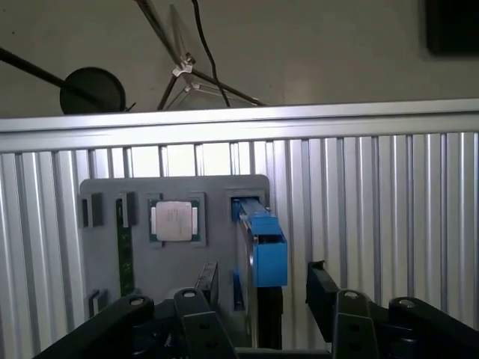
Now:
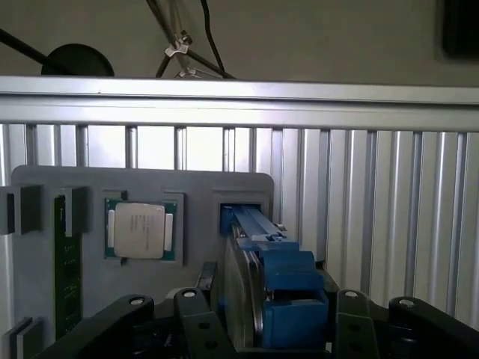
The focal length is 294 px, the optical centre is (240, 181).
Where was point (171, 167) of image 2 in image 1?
[193, 174]
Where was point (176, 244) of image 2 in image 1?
[200, 230]
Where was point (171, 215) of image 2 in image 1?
[196, 209]
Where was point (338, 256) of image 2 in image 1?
[321, 232]
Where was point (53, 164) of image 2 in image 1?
[108, 176]
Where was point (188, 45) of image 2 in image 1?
[192, 65]
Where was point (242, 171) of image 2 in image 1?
[245, 174]
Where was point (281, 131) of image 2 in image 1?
[272, 142]
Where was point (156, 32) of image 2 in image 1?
[161, 51]
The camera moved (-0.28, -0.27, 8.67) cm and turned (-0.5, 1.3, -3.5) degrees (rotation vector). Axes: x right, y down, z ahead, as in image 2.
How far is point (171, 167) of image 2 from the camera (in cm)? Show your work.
In image 1: (193, 174)
Lens distortion: small
Corrected for the turn = (193, 174) rotated by (0.5, -1.3, 3.5) degrees = (187, 168)
Parallax in x = 187 − 171 = 16 px
Pixels from centre = 187 − 240 = -53 px
Depth = (focal length × move right − pixels from centre × move ahead) / parallax = (294 × (-0.28) − (-53) × 8.67) / 16 = (-82.32 − (-459.51)) / 16 = 377.19 / 16 = 23.6 cm
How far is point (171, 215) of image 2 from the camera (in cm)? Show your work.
In image 1: (196, 209)
Lens distortion: small
Corrected for the turn = (196, 209) rotated by (0.5, -1.3, 3.5) degrees = (188, 204)
Parallax in x = 188 − 171 = 17 px
Pixels from centre = 188 − 240 = -52 px
Depth = (focal length × move right − pixels from centre × move ahead) / parallax = (294 × (-0.28) − (-52) × 8.67) / 17 = (-82.32 − (-450.84)) / 17 = 368.52 / 17 = 21.7 cm
